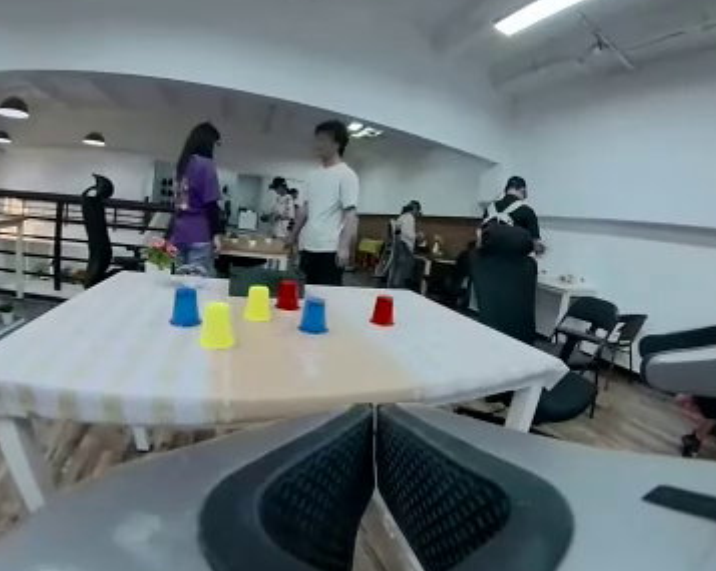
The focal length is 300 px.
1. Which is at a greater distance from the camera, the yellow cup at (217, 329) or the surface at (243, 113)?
The surface at (243, 113)
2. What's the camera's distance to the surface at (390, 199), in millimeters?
Roughly 5390 millimeters
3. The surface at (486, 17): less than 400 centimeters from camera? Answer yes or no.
Yes
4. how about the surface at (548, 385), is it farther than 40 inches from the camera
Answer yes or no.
No
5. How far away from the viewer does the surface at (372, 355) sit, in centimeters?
Roughly 61.4 centimeters
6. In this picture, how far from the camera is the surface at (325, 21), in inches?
Roughly 89.1 inches
